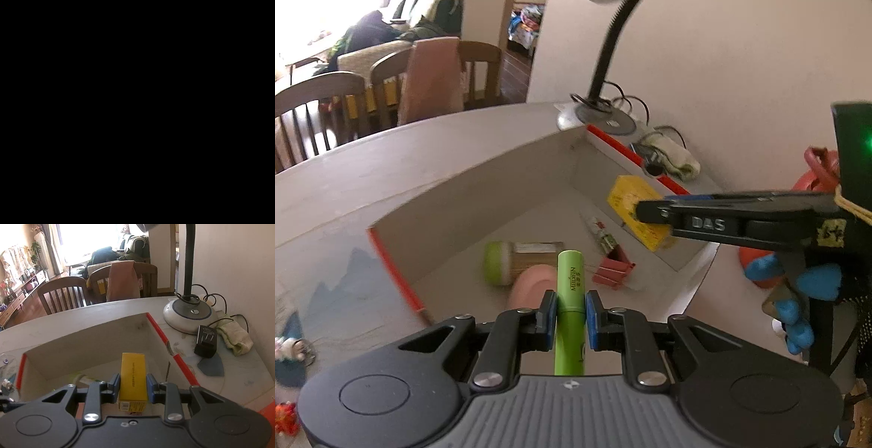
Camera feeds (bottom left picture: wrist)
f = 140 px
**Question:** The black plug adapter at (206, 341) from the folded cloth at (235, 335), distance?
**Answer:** 0.137 m

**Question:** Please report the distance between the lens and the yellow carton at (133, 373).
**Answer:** 0.141 m

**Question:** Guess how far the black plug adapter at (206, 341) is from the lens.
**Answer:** 0.289 m

